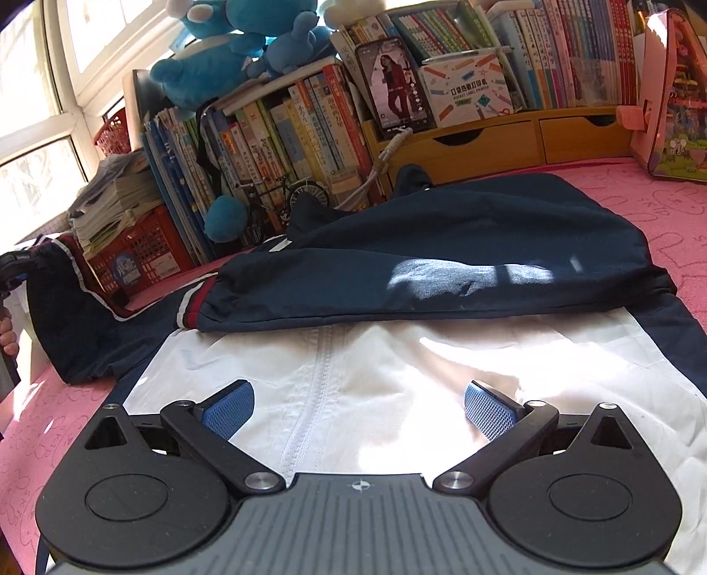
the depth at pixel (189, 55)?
approx. 14.9 in

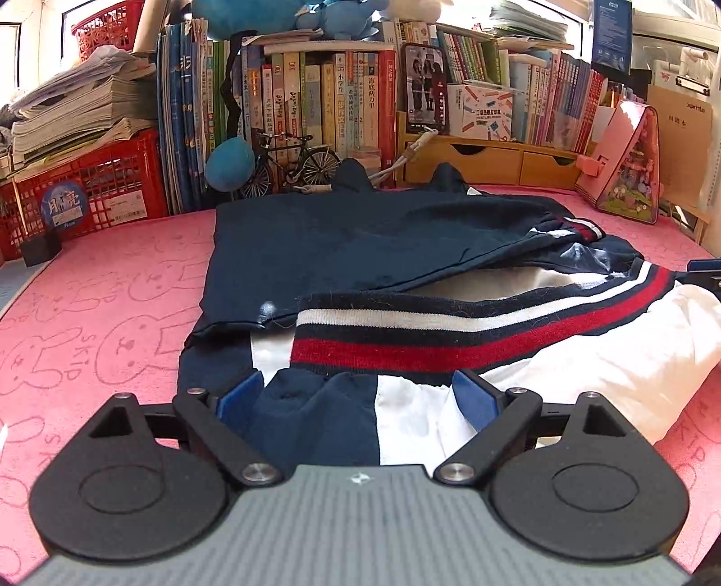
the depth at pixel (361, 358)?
approx. 6.2 in

